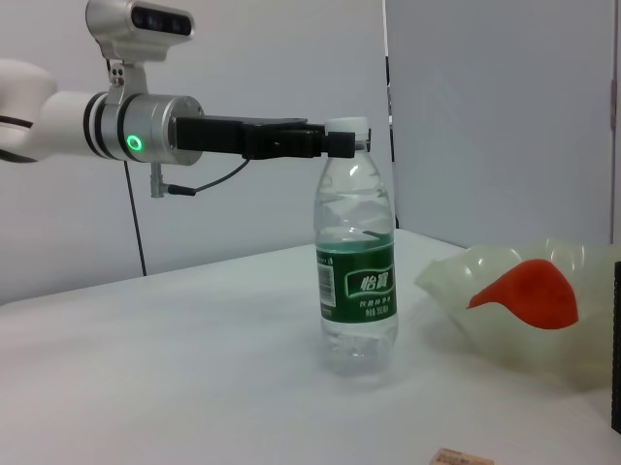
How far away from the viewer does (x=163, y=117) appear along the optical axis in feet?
1.475

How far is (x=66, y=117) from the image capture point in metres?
0.479

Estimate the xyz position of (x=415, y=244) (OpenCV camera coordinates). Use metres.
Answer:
(0.145, 0.016, 0.861)

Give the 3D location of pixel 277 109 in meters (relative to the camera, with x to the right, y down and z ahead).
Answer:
(-0.059, -0.184, 0.871)

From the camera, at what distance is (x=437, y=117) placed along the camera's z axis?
0.825 meters

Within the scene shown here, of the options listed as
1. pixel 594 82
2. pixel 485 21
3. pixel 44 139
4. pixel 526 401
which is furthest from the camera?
pixel 485 21

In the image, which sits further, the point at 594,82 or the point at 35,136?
the point at 594,82

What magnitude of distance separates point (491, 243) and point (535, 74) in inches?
8.73

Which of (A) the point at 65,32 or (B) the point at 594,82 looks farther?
(A) the point at 65,32

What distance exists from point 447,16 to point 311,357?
1.622ft

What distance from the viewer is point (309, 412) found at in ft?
1.402

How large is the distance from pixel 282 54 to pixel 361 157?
1.580 ft

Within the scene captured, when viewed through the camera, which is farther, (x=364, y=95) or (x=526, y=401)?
(x=364, y=95)

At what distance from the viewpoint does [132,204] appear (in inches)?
32.87

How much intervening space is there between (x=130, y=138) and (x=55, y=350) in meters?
0.256

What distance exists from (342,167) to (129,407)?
24.8 centimetres

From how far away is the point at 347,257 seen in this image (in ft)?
1.408

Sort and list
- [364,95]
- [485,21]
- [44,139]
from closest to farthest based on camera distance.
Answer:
[44,139] < [485,21] < [364,95]

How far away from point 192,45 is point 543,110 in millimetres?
469

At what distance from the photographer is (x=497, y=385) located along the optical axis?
44.3 cm

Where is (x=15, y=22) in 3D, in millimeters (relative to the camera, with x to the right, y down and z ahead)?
(-377, -264, 739)

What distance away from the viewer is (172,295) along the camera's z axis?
2.386ft

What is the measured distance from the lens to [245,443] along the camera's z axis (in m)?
0.397
